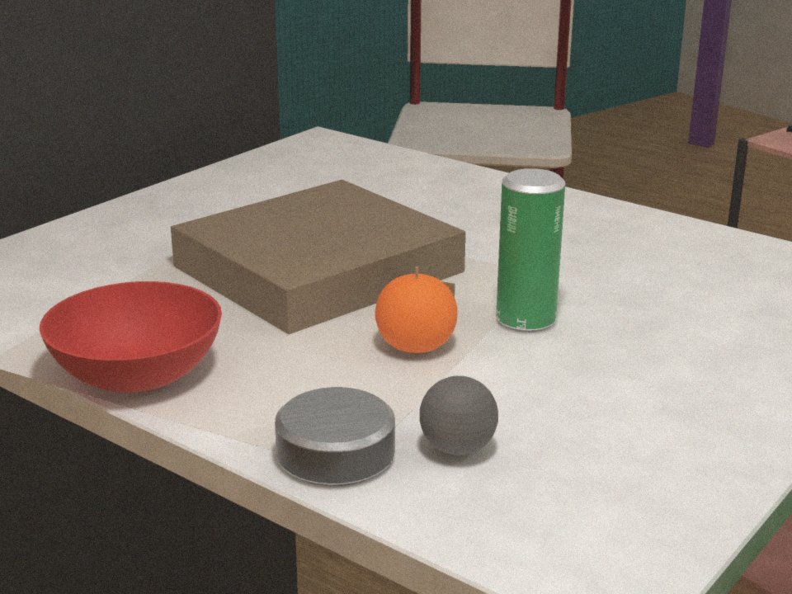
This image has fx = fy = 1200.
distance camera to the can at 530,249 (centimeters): 100.7
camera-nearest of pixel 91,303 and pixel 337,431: pixel 337,431
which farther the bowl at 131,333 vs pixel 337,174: pixel 337,174
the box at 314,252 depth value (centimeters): 109.2
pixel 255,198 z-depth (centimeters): 134.1
